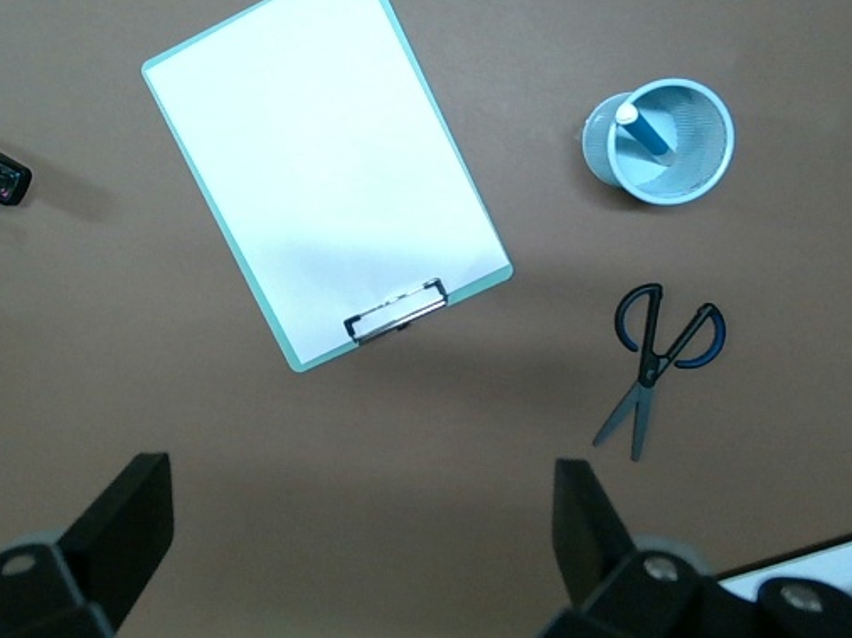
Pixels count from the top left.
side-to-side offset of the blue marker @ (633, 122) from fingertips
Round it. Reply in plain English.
My estimate is 0.18 m right.
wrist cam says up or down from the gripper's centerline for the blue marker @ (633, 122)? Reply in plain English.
Move up in the image.
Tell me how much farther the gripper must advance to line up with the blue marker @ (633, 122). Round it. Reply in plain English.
The blue marker @ (633, 122): 0.33 m.
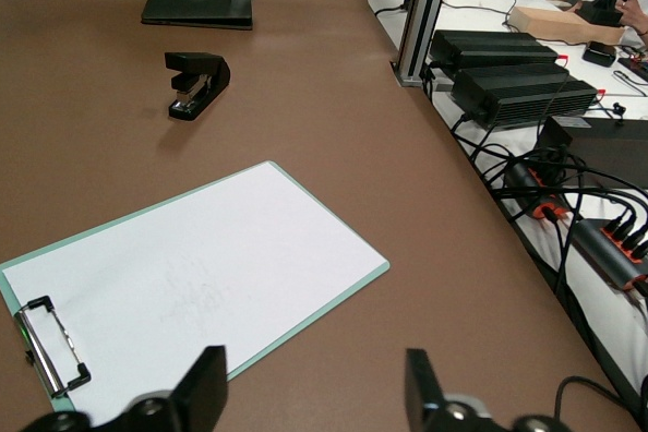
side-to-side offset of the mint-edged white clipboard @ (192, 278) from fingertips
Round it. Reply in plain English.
My estimate is 0.13 m left.
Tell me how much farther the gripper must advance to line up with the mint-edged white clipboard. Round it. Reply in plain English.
The mint-edged white clipboard: 0.24 m.
